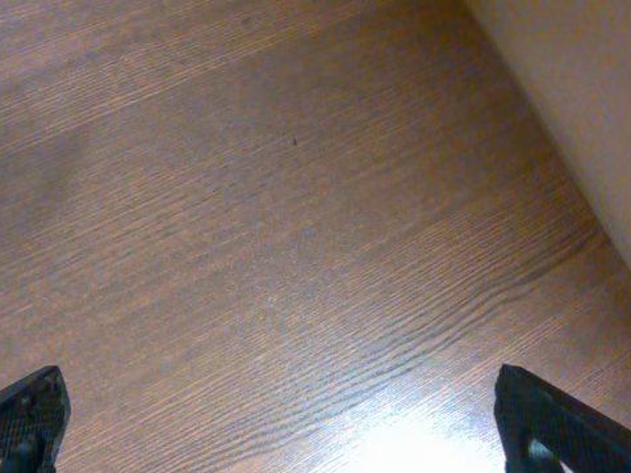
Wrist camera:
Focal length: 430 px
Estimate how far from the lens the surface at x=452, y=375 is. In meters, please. 0.328
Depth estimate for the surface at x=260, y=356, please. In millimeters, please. 297
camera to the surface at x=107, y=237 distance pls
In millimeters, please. 287
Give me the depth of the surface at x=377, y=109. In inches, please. 14.0
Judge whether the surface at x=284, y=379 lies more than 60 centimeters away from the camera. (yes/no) No
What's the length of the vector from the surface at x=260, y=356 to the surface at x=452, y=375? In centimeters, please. 14.5
